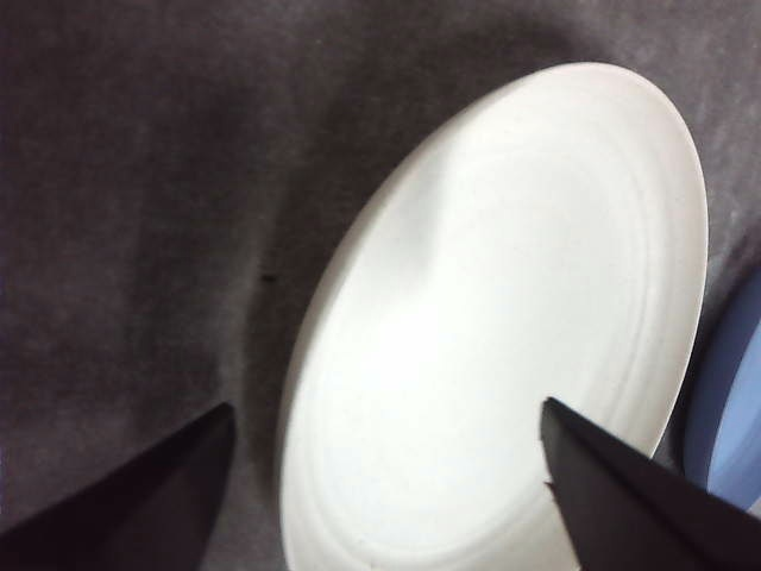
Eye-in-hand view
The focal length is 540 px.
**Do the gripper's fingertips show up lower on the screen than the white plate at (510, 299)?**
Yes.

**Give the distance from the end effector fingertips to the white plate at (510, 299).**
The fingertips are 8.8 cm from the white plate at (510, 299).

